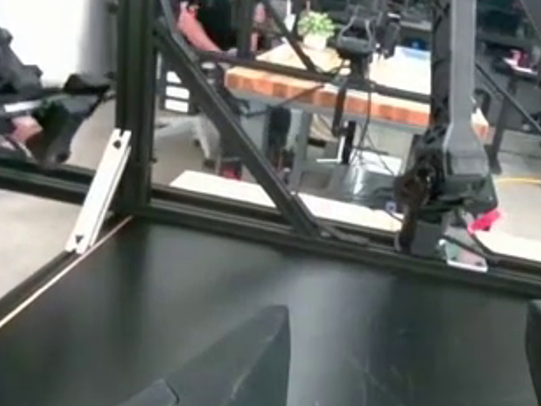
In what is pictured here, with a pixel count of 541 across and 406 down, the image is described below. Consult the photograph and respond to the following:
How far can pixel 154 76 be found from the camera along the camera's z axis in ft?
2.232

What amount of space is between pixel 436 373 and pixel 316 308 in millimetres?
143

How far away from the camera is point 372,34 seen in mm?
1530

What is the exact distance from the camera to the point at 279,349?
9.0 centimetres

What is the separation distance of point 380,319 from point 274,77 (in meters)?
1.253

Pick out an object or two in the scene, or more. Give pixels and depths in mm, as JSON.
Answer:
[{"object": "table", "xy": [387, 107], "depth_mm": 1605}]

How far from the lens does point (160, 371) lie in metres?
0.469

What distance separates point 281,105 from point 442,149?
3.730ft

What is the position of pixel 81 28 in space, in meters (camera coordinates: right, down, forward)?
(-1.297, -1.219, 4.349)

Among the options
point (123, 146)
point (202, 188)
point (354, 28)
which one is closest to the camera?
point (123, 146)

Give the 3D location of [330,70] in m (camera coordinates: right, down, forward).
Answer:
(0.184, -0.393, 1.717)

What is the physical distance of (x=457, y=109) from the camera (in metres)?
0.618

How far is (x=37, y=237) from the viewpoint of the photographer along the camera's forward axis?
72.1 cm

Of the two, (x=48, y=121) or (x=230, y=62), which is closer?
(x=48, y=121)

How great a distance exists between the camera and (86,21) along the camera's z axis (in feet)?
14.272

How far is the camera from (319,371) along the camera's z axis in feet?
1.586

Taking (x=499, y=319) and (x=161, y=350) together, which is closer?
(x=161, y=350)

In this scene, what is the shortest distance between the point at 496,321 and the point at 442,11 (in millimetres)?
349
